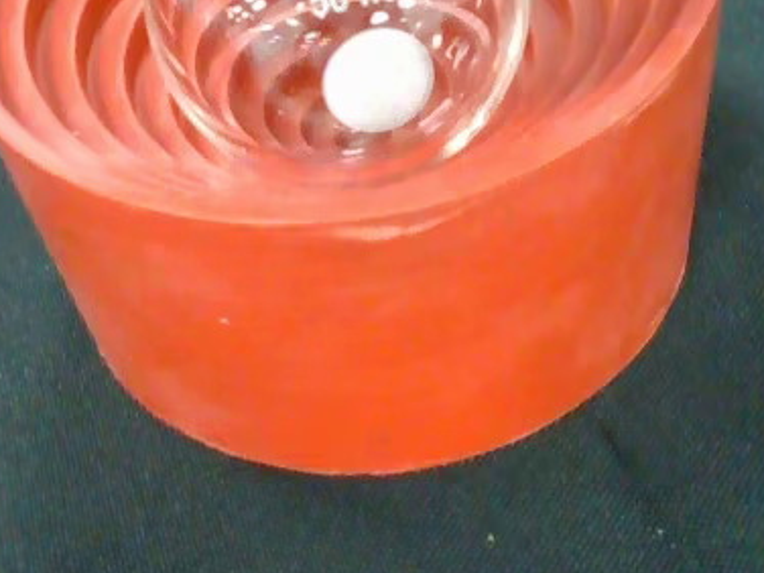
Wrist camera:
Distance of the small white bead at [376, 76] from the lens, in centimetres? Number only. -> 14
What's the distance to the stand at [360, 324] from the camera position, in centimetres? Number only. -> 14
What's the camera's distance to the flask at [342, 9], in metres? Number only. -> 0.14
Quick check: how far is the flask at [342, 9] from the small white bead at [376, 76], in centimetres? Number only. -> 1
